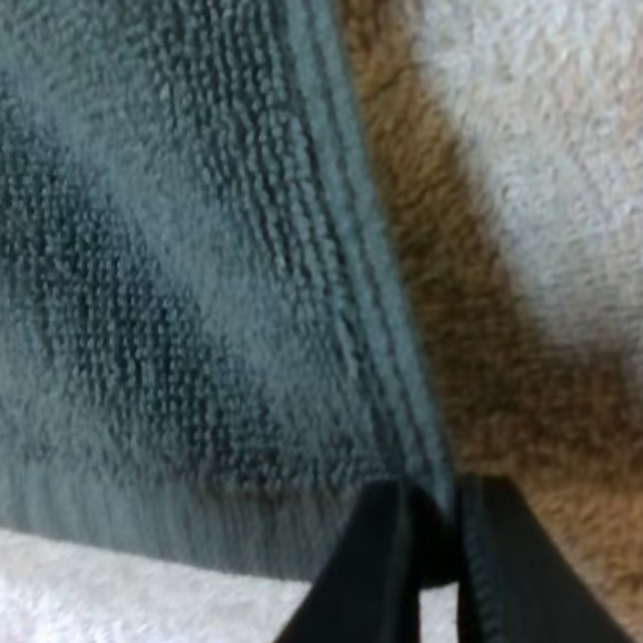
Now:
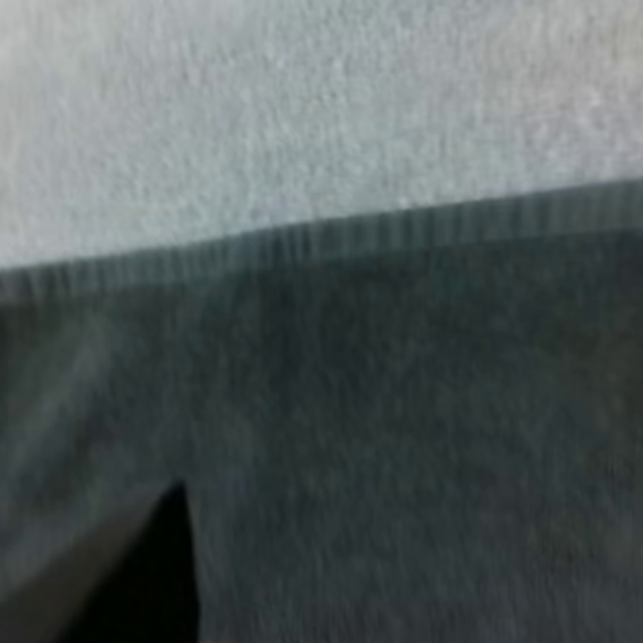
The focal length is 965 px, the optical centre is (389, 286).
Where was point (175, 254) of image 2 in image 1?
out of view
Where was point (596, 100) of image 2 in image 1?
out of view
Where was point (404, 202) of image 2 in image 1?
out of view
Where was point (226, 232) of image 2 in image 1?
out of view
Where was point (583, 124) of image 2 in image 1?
out of view
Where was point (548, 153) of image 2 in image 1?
out of view
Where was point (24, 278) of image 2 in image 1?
out of view
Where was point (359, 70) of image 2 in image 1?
out of view
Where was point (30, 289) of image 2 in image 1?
out of view
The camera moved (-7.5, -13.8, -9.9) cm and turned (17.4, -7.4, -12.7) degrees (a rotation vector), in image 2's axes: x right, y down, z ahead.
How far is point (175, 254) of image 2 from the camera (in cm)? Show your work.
In image 1: out of view, so can't triangulate
Depth ≈ 36.8 cm
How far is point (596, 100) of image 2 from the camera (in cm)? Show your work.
In image 1: out of view, so can't triangulate
Depth ≈ 29.0 cm
